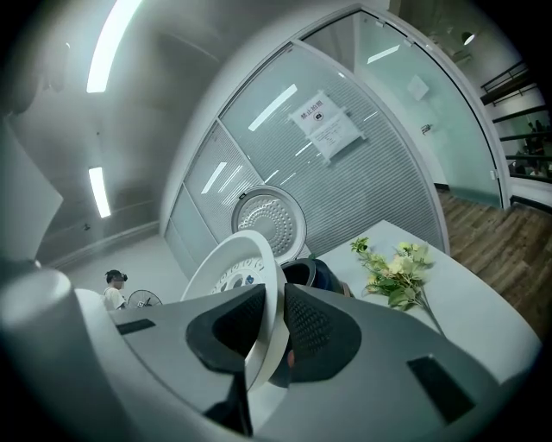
[request] Could you estimate how far point 159,270 is from the camera? Tell me briefly.
[reply] 244.1 cm from the camera.
[request] Where in the image do you see a paper notice, and how far from the camera (in cm)?
[reply] 324,126, 78.1 cm
